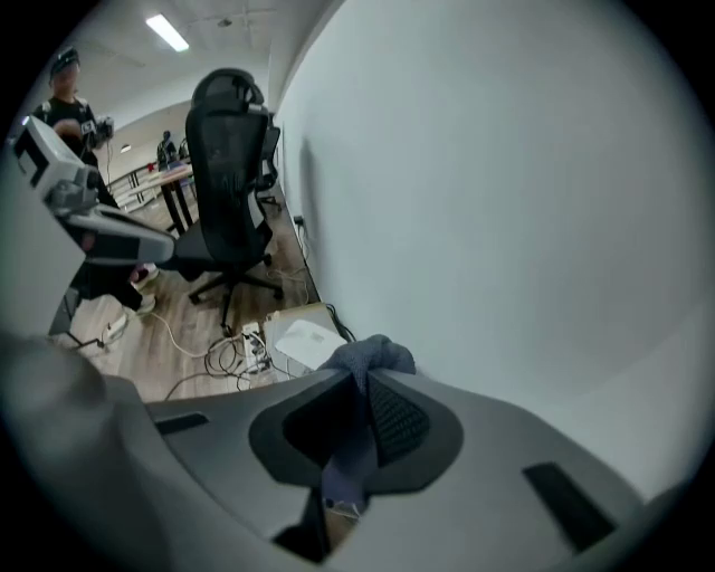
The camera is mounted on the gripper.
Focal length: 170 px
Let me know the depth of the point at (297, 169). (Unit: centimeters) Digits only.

88.2

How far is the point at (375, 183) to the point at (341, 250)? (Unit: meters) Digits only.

0.268

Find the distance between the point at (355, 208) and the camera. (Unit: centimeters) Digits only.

35.5

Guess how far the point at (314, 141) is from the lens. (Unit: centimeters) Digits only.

50.0

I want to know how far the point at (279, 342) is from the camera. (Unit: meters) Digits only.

0.435

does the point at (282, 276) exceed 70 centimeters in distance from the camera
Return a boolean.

true

